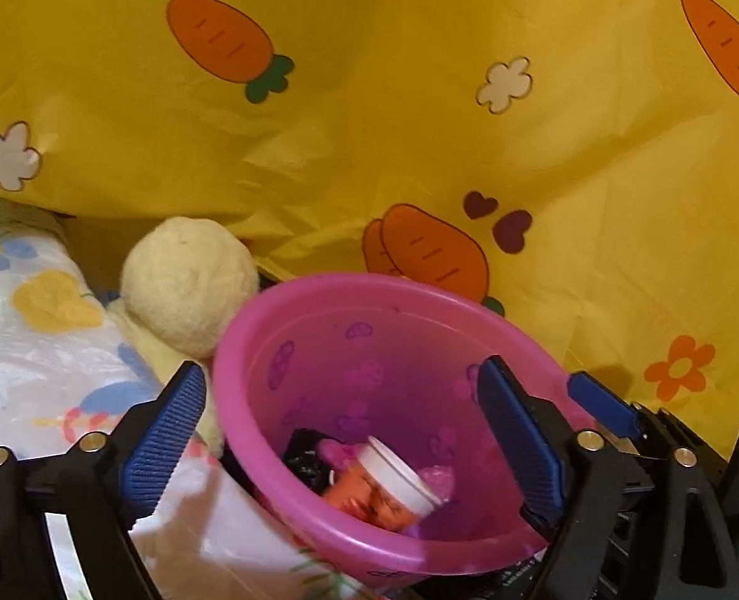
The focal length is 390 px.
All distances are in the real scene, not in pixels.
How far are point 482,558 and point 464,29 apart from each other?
1.456ft

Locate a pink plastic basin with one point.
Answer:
[247,366]

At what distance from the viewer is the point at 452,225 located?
1.286 feet

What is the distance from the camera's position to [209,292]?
1.009ft

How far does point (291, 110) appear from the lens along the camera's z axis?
40.8 cm

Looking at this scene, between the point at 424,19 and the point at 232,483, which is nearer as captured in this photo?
the point at 232,483

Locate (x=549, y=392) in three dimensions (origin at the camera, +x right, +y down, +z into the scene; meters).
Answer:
(0.132, 0.070, 0.252)

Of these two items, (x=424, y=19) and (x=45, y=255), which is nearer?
(x=45, y=255)

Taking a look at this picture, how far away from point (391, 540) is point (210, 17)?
436 millimetres

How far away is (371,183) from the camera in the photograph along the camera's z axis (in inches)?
16.87

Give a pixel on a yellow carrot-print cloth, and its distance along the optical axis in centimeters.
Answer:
(410, 85), 37.4 centimeters

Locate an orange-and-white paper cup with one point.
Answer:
(385,491)

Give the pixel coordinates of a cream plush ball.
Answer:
[188, 285]

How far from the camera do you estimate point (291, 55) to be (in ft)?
1.168

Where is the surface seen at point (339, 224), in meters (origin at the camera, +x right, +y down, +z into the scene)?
(-0.036, -0.093, 0.462)

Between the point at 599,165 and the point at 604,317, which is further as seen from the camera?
the point at 604,317

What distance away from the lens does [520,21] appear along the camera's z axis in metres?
0.288

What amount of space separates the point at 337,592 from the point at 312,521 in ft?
0.244

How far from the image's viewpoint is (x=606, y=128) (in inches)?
11.00

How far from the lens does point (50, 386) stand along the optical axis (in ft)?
0.570

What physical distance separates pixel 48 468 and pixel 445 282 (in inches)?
16.70
